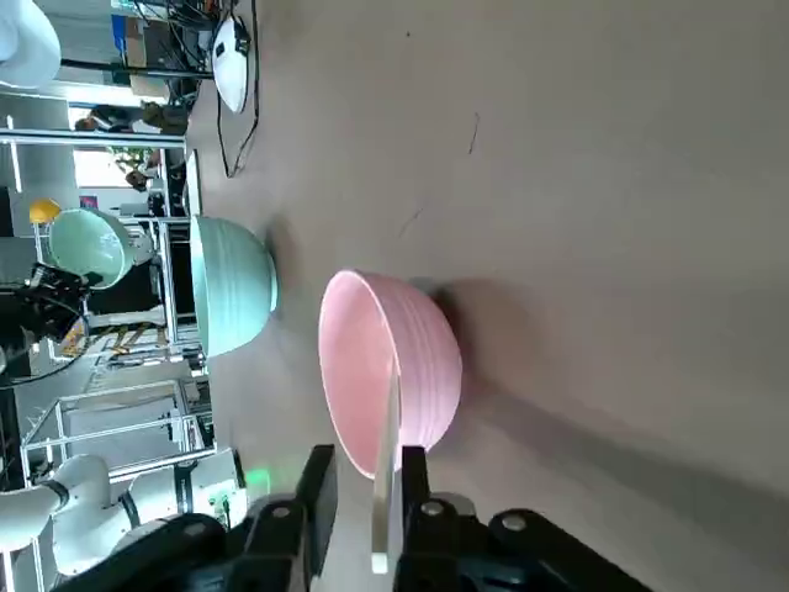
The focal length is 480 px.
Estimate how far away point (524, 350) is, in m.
0.229
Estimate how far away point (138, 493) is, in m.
1.081
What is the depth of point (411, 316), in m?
0.242
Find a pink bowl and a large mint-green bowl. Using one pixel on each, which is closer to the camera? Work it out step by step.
Pink bowl: pixel (367, 326), depth ≈ 32.3 cm
Large mint-green bowl: pixel (234, 274), depth ≈ 59.4 cm
Compare the depths: 32.3 < 59.4
Closer: pink bowl
